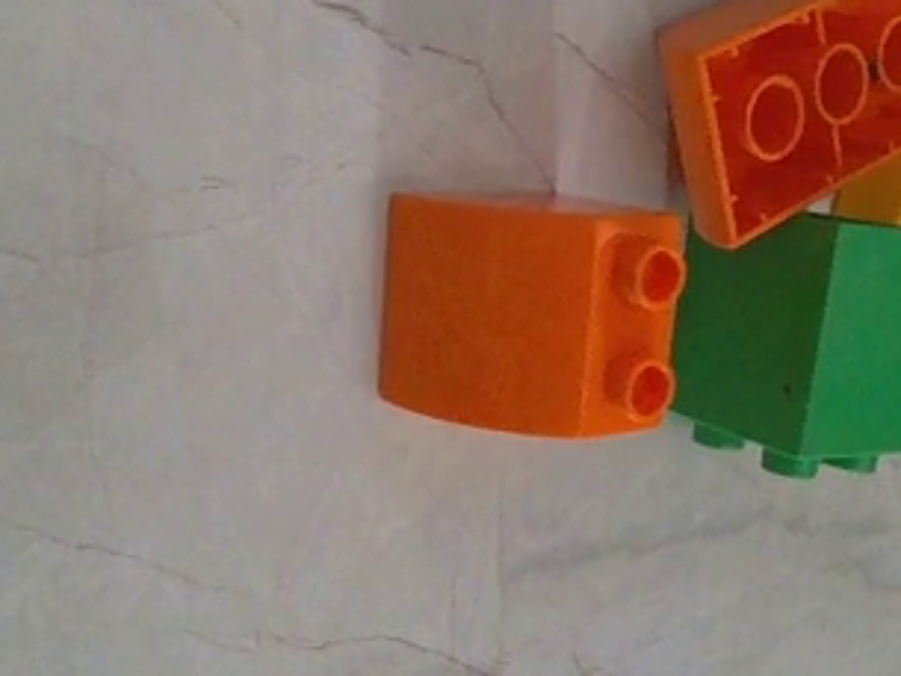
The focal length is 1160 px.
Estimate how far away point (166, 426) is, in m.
0.159
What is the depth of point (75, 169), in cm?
14.6
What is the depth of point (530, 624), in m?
0.201
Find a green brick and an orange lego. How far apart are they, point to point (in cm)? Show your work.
Green brick: at (804, 352), depth ≈ 18.3 cm
Orange lego: at (530, 308), depth ≈ 15.9 cm
Difference in the image plane ≈ 4.6 cm
Depth difference = 18.3 - 15.9 = 2.4 cm
Straight-line distance = √(difference in the image plane² + depth difference²) = √(4.6² + 2.4²) = 5.2 cm
